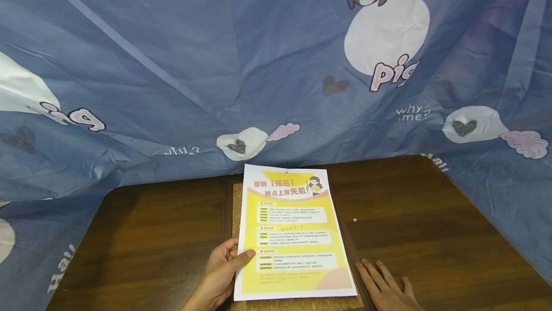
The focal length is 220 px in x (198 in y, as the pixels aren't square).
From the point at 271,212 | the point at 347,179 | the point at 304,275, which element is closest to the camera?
the point at 304,275

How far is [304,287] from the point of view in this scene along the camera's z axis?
1.228 ft

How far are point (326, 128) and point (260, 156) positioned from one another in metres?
0.202

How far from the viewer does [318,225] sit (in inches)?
18.33

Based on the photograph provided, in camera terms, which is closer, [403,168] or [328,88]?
[328,88]

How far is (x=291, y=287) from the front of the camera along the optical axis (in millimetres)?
374

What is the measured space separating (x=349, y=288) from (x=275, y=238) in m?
0.160

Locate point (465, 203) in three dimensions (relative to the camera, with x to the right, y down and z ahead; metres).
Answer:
(0.507, 0.142, 0.587)

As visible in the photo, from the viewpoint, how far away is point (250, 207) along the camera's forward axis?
1.525 feet

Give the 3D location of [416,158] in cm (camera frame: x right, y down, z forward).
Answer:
(46.0, 0.7, 72.3)

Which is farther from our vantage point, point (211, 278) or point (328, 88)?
point (328, 88)

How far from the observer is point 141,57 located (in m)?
0.262

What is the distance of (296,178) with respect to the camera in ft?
1.758

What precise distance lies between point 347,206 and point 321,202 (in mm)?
119

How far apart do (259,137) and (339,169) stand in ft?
1.063

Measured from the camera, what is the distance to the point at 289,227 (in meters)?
0.459

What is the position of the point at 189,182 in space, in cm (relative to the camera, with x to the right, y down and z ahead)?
(-26.6, 8.8, 64.8)

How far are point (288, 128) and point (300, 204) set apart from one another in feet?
0.658

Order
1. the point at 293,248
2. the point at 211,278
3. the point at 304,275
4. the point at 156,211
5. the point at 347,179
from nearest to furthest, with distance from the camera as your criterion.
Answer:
the point at 211,278 < the point at 304,275 < the point at 293,248 < the point at 156,211 < the point at 347,179

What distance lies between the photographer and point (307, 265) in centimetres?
40.6

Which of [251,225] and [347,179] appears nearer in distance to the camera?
[251,225]

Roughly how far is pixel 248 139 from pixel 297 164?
0.713ft

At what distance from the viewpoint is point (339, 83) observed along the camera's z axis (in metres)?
0.457
